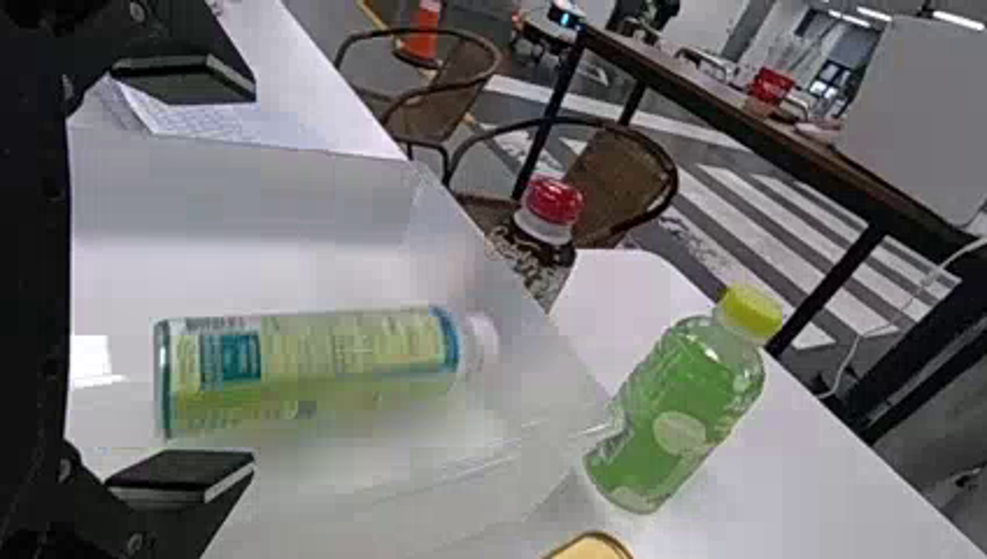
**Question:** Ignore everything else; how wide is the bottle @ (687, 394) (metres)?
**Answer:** 0.058 meters

